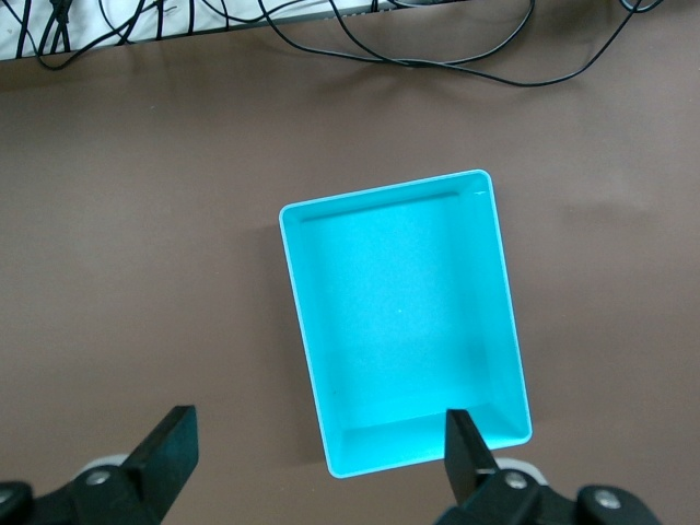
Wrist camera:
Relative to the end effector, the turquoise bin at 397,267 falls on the right.
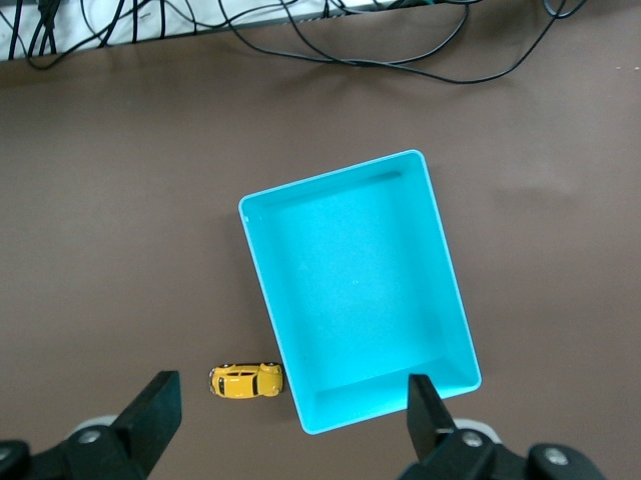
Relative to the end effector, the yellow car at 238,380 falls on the left.
